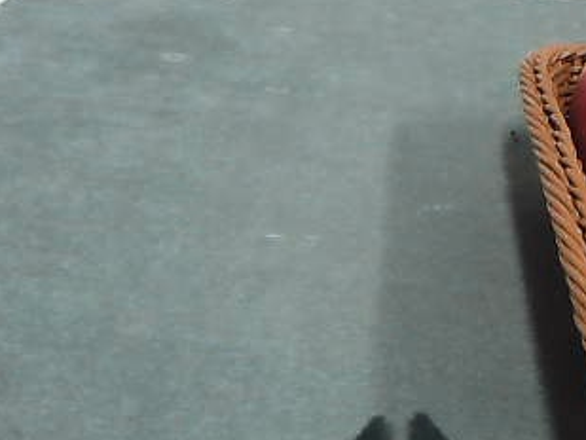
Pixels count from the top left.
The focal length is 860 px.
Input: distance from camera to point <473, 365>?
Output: 12.0 in.
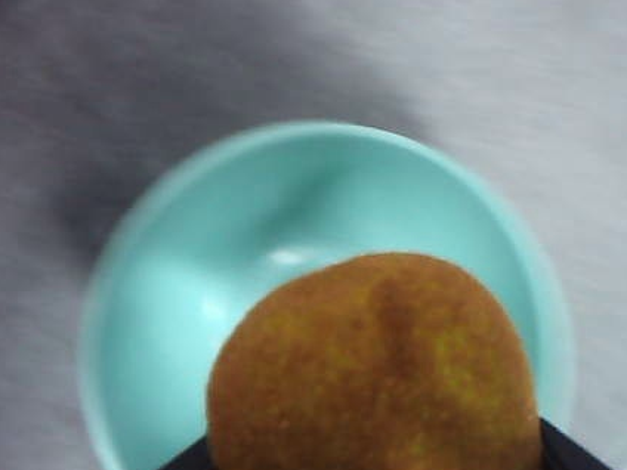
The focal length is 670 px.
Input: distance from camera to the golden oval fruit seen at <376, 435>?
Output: 3.7 in.
